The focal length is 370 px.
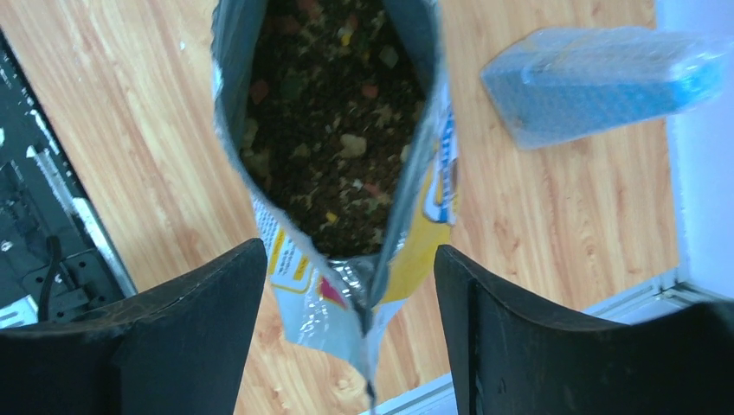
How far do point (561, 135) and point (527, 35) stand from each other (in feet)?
0.478

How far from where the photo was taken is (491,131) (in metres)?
0.455

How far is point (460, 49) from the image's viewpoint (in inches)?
16.85

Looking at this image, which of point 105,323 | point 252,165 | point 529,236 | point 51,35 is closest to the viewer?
point 105,323

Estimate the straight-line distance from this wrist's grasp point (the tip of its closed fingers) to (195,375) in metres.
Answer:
0.074

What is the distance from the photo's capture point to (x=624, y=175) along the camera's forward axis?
1.691 ft

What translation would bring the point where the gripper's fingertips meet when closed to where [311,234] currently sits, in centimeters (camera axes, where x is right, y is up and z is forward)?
(-3.2, -0.3, 12.0)

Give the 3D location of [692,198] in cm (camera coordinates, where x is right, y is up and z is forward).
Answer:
(48.8, 1.1, 54.6)

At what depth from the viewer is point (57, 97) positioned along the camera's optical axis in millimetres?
345

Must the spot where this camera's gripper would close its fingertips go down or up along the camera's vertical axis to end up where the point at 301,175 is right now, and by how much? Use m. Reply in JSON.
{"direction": "up", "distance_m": 0.040}

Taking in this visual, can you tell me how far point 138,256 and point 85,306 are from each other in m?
0.072

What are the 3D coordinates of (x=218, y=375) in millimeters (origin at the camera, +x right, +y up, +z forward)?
(-39, -46, 99)

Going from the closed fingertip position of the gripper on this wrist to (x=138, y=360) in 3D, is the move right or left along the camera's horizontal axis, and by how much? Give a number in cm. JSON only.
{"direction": "left", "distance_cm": 3.4}

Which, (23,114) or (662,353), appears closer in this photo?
(662,353)

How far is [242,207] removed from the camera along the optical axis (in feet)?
1.323

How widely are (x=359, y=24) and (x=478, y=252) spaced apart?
12.73 inches

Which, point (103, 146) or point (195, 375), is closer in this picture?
point (195, 375)

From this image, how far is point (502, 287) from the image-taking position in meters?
0.093

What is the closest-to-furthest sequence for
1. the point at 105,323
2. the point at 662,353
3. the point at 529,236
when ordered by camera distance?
the point at 662,353
the point at 105,323
the point at 529,236

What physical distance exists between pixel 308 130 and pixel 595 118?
0.258 metres

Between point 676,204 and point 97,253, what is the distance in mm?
760

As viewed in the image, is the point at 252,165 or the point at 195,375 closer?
the point at 195,375

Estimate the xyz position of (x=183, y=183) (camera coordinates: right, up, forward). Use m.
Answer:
(-0.187, 0.023, 0.385)

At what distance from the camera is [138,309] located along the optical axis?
0.085 meters

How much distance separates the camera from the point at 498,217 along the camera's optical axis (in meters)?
0.480

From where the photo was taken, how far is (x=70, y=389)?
0.177 feet
